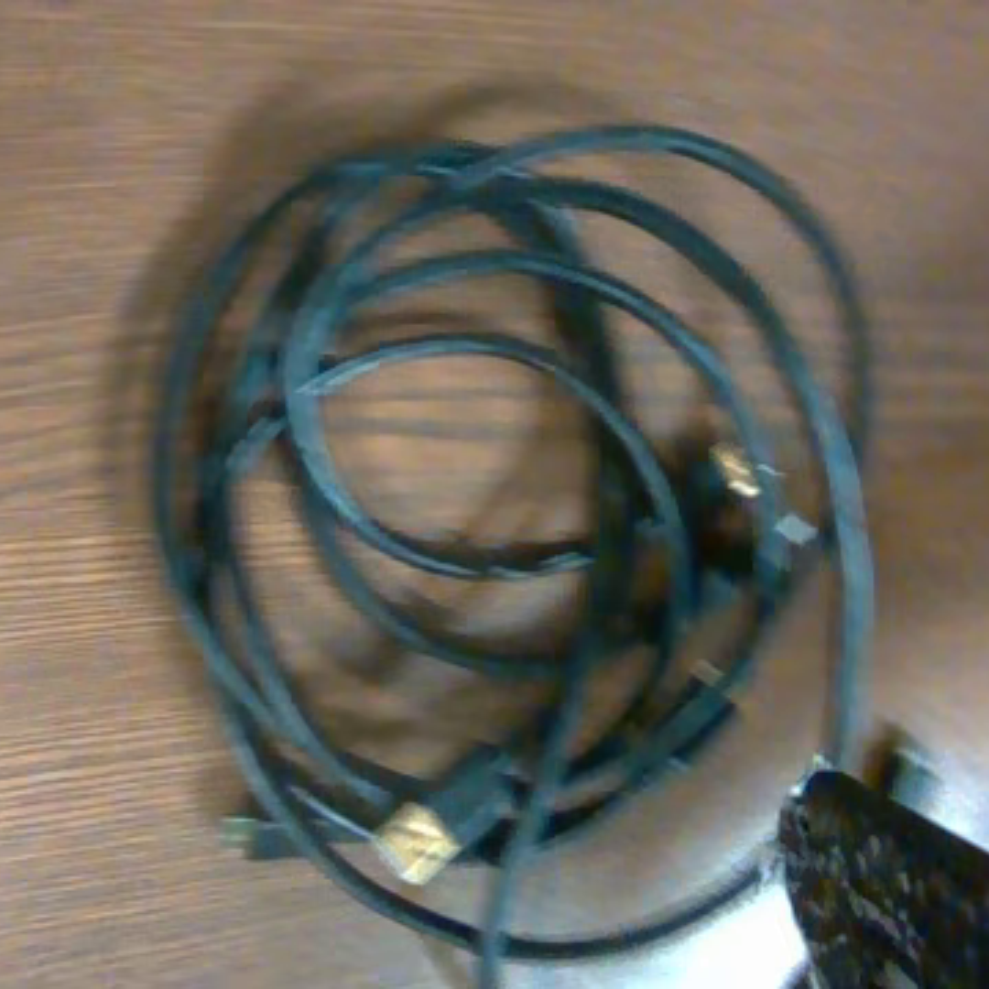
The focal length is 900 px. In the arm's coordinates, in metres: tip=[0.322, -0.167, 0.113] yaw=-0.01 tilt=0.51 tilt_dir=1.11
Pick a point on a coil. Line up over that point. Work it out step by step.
Coil: at (199, 550)
Going straight down, the gripper lands at: (257, 634)
Offset right in the picture: about -0.014 m
Offset up in the picture: about 0.020 m
Picture right, in the arm's axes = (cos(yaw), sin(yaw)) = (cos(-0.01), sin(-0.01)) = (1.000, -0.010)
Picture up, in the arm's axes = (-sin(yaw), cos(yaw)) = (0.010, 1.000)
Move = offset right * picture right + offset up * picture up = -0.014 * (1.000, -0.010) + 0.020 * (0.010, 1.000) = (-0.014, 0.020) m
Goal = tip + move = (0.322, -0.167) + (-0.014, 0.020) = (0.308, -0.147) m
Distance to move = sqrt((-0.014)^2 + 0.020^2) = 0.024 m
Lined up already (within 0.02 m)? 0.024 >= 0.02, so no
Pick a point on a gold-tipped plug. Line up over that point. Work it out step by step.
Gold-tipped plug: at (421, 842)
Going straight down, the gripper lands at: (257, 634)
Offset right in the picture: about 0.037 m
Offset up in the picture: about -0.049 m
Picture right, in the arm's axes = (cos(yaw), sin(yaw)) = (cos(-0.01), sin(-0.01)) = (1.000, -0.010)
Picture up, in the arm's axes = (-sin(yaw), cos(yaw)) = (0.010, 1.000)
Move = offset right * picture right + offset up * picture up = 0.037 * (1.000, -0.010) + (-0.049) * (0.010, 1.000) = (0.037, -0.049) m
Goal = tip + move = (0.322, -0.167) + (0.037, -0.049) = (0.359, -0.216) m
Distance to move = sqrt(0.037^2 + (-0.049)^2) = 0.061 m
Lined up already (within 0.02 m)? 0.061 >= 0.02, so no
